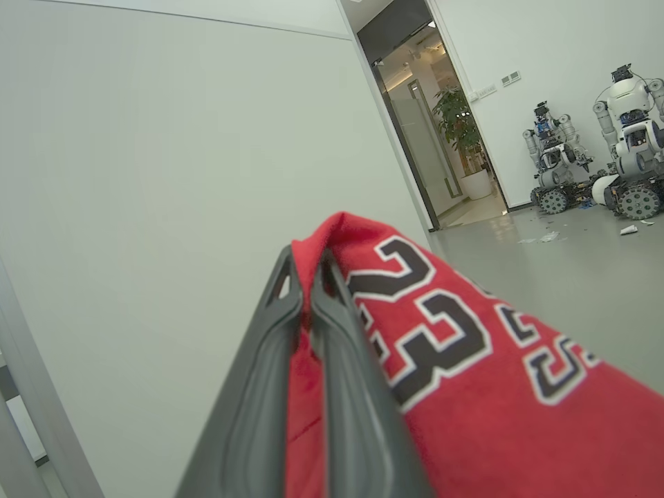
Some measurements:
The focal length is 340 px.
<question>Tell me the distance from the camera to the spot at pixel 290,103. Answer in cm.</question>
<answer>77.6 cm</answer>
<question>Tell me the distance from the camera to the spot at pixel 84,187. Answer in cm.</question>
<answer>43.0 cm</answer>
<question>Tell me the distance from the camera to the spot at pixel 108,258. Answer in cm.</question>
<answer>44.2 cm</answer>
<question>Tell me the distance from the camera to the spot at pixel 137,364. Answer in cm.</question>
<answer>44.6 cm</answer>
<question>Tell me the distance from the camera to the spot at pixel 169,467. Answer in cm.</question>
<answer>45.0 cm</answer>
